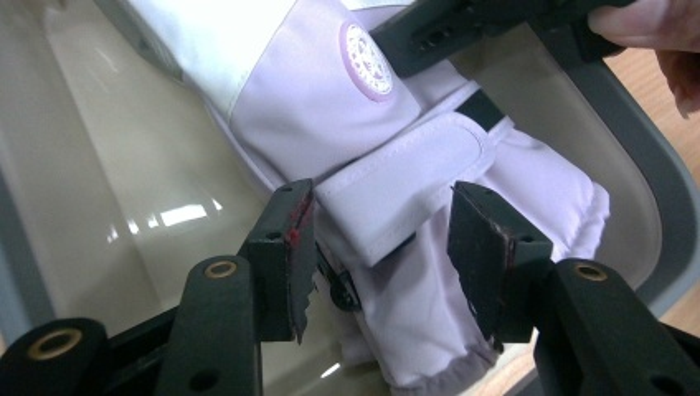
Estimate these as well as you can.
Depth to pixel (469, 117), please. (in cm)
11.5
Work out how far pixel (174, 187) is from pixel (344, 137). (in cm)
10.8
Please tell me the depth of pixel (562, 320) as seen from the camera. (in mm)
61
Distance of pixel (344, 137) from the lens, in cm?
10.1
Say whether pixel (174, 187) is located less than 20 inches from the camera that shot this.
Yes
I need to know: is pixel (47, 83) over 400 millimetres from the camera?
No
